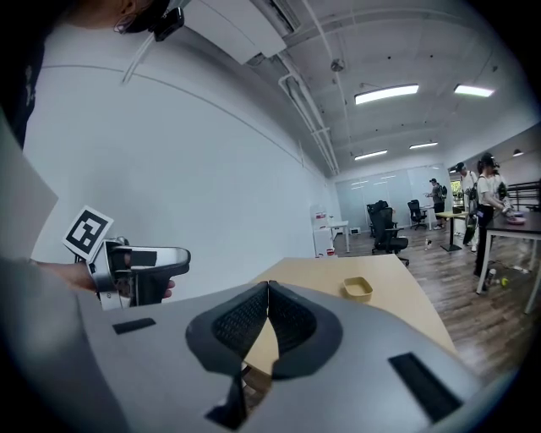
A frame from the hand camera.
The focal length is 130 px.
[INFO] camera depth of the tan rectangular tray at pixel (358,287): 0.5 m
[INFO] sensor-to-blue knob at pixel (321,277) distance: no blue knob visible
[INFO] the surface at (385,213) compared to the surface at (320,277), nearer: the surface at (320,277)
